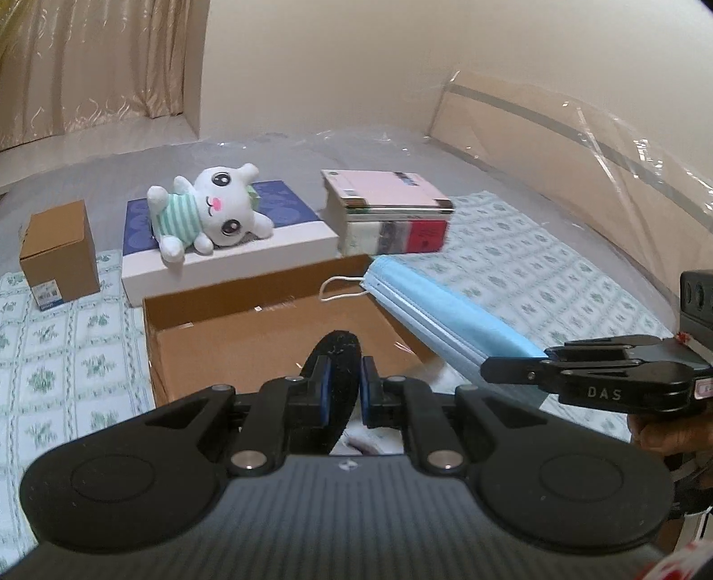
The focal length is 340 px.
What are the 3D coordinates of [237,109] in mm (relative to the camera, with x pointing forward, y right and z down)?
(1114, -460, -701)

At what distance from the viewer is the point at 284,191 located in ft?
2.23

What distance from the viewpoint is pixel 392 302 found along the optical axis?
264 mm

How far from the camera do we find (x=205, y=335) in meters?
0.41

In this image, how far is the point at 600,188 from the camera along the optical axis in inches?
40.88

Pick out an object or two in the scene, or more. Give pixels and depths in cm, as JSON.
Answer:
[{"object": "plush bunny", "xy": [208, 211], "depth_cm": 43.6}, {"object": "white box", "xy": [249, 261], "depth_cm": 49.5}]

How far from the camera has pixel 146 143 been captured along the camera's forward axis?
3.429ft

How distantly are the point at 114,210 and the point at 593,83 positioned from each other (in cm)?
173.4

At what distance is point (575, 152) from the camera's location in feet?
3.58

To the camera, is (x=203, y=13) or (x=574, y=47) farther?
(x=574, y=47)

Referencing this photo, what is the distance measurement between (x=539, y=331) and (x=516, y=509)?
58.9cm

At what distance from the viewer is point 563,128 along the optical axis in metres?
1.11

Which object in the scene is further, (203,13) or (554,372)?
(203,13)

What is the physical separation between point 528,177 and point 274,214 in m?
1.22

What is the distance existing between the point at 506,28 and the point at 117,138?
192.2 cm

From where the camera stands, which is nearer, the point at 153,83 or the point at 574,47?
the point at 574,47

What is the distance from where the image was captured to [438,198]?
0.66m

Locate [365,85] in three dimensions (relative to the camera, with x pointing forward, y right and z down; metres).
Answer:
(1.334, 0.049, -0.934)
